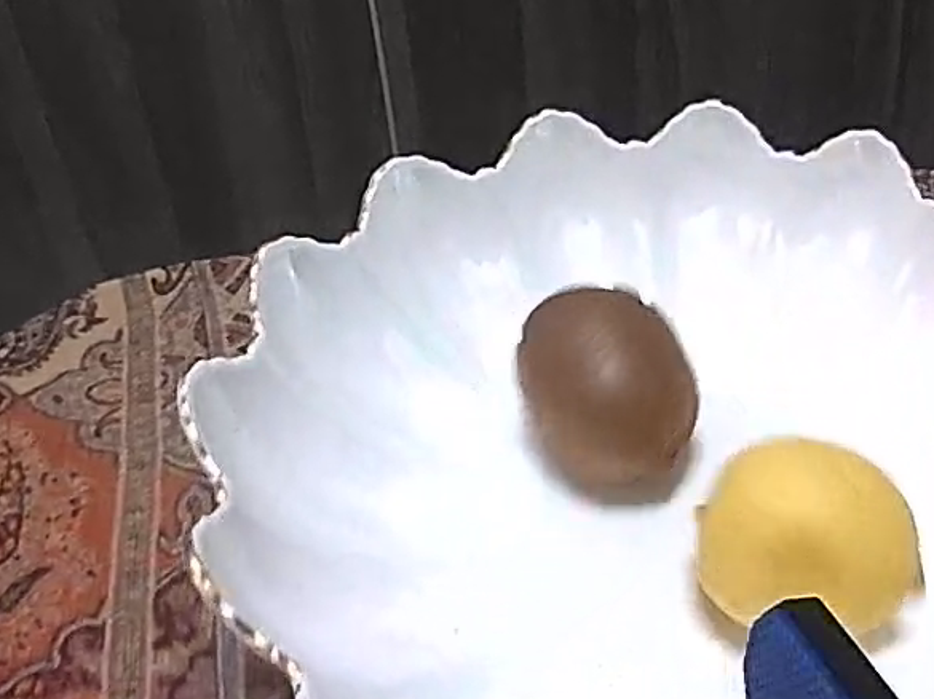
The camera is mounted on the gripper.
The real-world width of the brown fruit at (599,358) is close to 4.8cm.
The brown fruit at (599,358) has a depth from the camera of 26.7cm.
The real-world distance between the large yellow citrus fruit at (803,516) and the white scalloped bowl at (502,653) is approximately 9.1cm.
